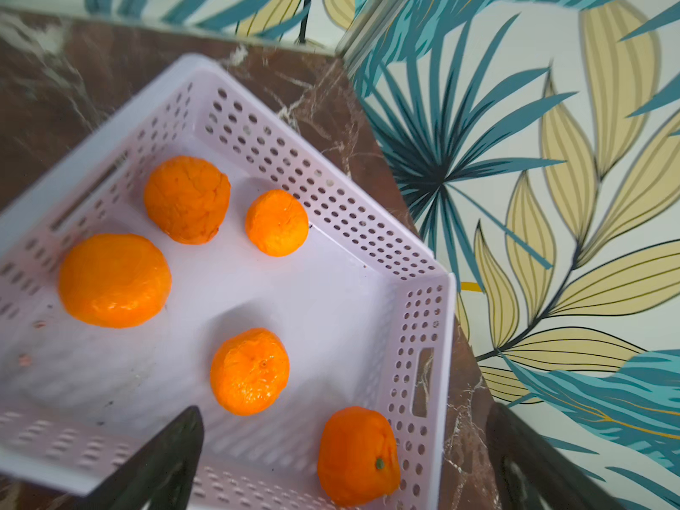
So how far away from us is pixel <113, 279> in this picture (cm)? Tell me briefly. The z-distance from the camera to pixel <113, 279> is 18.5cm.
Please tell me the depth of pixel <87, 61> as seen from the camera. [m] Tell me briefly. Pixel <87, 61> lies at roughly 0.256m from the camera.
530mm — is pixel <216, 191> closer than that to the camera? Yep
